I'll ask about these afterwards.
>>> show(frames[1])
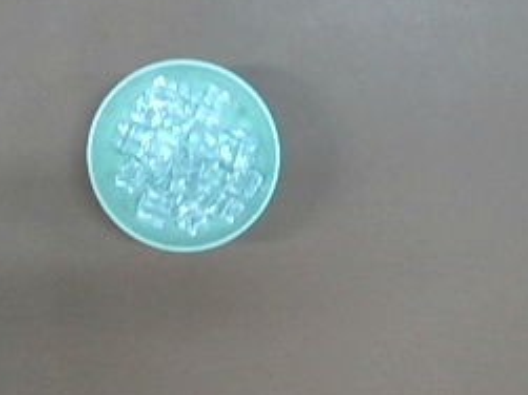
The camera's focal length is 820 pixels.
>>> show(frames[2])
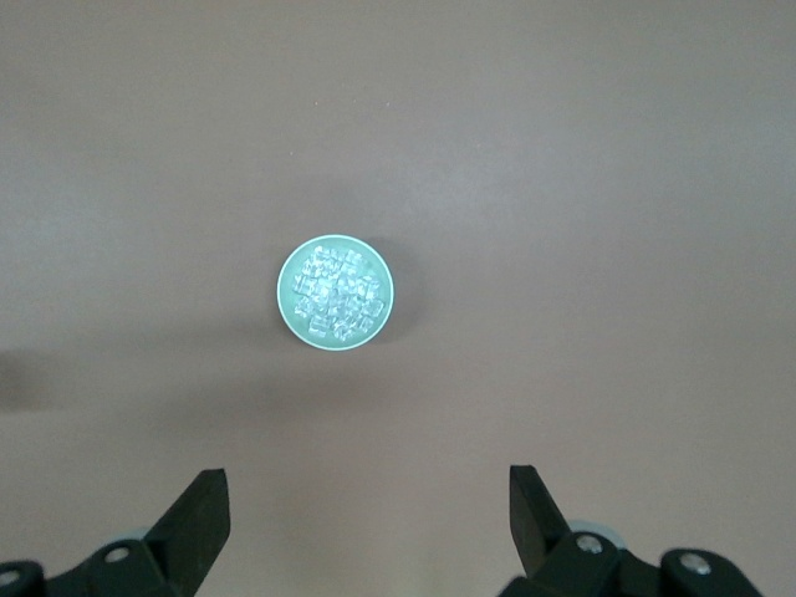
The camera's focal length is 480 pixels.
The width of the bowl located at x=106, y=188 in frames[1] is 13.8 cm.
